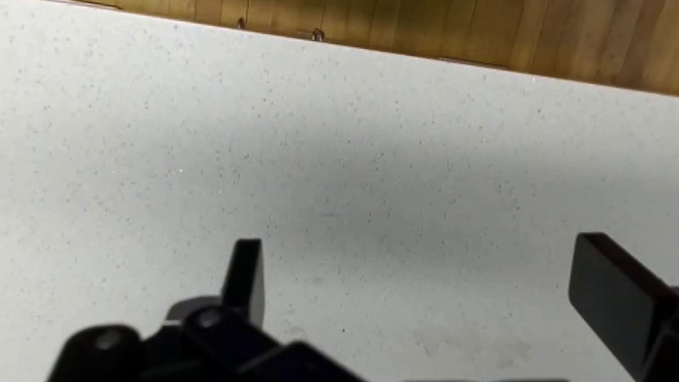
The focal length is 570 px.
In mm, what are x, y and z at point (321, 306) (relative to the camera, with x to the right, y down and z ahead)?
(-19, 120, 592)

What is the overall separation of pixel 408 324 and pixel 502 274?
0.111 metres

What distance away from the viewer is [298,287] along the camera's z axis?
58.2cm

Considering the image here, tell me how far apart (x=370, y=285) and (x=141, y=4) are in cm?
106.1

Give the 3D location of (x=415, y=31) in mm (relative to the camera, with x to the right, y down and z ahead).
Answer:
(190, -404, 1465)

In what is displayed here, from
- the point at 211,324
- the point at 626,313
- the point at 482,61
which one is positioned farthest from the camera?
the point at 482,61

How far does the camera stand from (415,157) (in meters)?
0.556

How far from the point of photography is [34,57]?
0.481 meters

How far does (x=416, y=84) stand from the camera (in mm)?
535

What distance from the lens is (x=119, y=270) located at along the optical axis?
0.551 metres

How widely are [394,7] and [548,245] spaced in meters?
0.981

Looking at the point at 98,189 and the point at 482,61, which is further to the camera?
the point at 482,61

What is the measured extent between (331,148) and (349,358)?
9.11 inches

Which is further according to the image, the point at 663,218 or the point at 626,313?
the point at 663,218

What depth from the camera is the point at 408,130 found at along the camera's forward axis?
54.7 centimetres

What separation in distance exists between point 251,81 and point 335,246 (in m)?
0.182

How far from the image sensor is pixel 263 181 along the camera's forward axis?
54.3 centimetres

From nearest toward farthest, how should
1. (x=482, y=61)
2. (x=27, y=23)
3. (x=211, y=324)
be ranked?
1. (x=211, y=324)
2. (x=27, y=23)
3. (x=482, y=61)

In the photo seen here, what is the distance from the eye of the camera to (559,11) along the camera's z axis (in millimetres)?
1504

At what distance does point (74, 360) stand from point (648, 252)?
0.646m

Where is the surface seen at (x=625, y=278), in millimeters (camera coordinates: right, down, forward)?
(65, 20, 134)

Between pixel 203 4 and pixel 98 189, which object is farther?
pixel 203 4

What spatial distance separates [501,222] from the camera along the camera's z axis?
1.936 ft
